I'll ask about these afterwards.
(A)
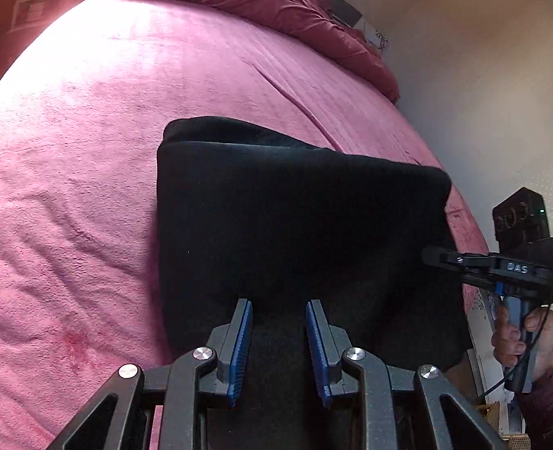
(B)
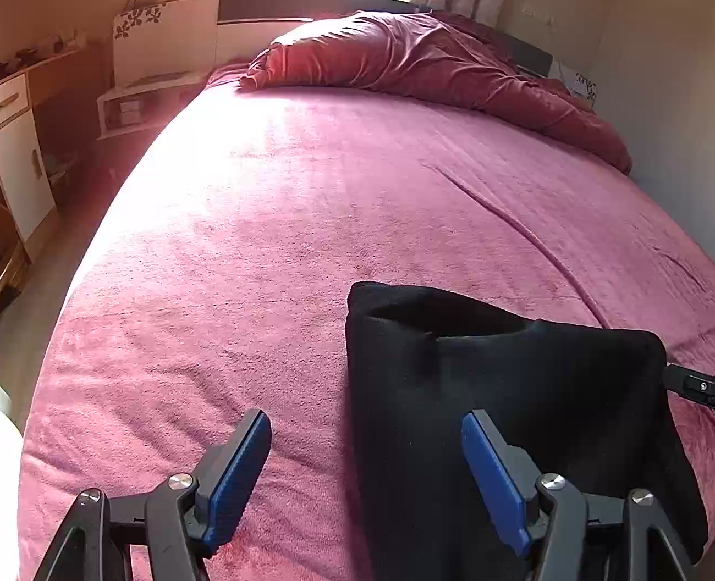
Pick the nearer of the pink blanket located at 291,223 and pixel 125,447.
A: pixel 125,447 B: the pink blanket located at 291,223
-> A
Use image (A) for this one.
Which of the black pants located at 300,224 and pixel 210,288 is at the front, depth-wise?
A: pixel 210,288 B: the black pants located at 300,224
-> A
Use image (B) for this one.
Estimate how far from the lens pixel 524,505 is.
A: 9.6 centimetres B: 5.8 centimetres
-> B
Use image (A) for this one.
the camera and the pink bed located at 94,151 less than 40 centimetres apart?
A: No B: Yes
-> B
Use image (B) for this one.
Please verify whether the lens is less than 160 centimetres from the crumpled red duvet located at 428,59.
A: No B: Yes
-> B
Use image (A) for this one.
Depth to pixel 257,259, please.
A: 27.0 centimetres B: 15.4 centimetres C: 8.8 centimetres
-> B
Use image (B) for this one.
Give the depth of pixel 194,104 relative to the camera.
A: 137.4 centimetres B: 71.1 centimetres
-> B
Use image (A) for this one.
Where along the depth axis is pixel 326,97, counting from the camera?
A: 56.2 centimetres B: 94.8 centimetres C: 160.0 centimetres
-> A
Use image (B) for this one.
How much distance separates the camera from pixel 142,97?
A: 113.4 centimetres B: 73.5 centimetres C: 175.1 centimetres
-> A
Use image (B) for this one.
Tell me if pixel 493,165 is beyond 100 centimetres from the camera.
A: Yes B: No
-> B
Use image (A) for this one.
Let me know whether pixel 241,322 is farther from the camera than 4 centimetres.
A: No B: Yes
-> B
